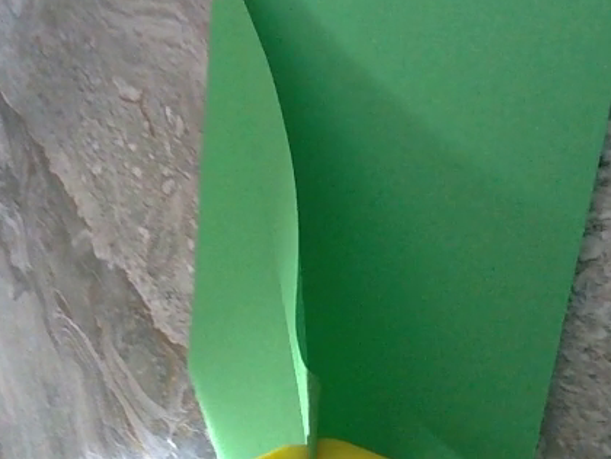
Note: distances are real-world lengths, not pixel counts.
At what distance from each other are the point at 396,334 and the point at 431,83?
4.7 centimetres

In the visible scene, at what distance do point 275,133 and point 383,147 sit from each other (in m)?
0.029

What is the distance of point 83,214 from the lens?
19.3 cm

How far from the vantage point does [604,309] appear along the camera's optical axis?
0.089m

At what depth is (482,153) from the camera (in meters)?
0.099

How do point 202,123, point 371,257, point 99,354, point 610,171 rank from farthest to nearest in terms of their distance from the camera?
point 99,354
point 202,123
point 371,257
point 610,171

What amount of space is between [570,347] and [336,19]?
0.252ft

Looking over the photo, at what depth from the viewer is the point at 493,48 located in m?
0.097

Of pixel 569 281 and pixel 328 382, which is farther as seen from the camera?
pixel 328 382

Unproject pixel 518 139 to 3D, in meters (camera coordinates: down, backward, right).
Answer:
(-0.015, -0.095, 0.035)

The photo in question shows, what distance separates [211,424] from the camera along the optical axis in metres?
0.153

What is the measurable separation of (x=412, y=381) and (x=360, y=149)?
4.6 cm

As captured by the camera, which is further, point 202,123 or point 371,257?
point 202,123

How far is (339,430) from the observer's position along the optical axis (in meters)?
0.116

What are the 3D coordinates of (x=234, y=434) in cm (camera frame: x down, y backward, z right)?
(5.4, -14.6, -1.8)

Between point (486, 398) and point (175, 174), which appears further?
point (175, 174)

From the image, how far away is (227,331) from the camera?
14.6 cm

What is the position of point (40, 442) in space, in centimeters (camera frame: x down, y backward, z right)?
(8.7, -22.8, -10.9)

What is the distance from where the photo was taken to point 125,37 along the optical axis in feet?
0.559

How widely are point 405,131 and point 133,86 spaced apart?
9.6cm

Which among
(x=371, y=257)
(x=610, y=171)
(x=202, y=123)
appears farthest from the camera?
(x=202, y=123)

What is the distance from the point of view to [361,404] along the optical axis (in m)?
0.114

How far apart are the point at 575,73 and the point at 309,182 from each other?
55 millimetres
